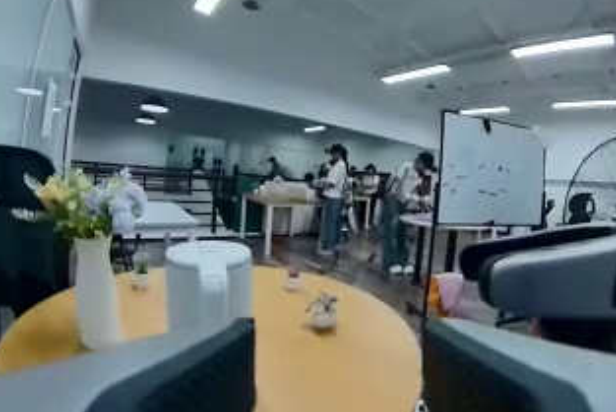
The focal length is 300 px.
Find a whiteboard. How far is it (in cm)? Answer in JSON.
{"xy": [491, 172], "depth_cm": 216.4}
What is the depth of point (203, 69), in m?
3.630
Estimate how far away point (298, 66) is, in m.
4.488
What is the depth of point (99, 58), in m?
2.749
